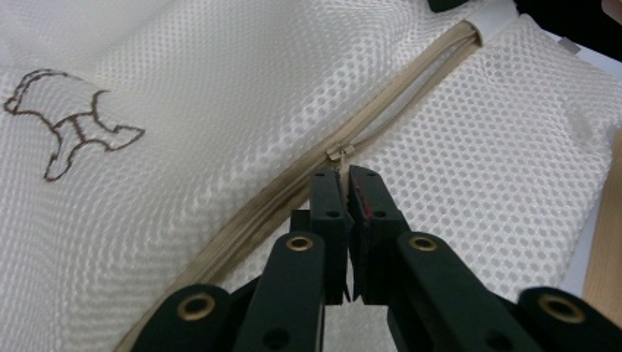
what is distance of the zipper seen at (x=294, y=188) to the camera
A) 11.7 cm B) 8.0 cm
A
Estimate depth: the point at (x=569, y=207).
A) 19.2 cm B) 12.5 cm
B
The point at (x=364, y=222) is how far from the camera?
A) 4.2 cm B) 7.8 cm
B
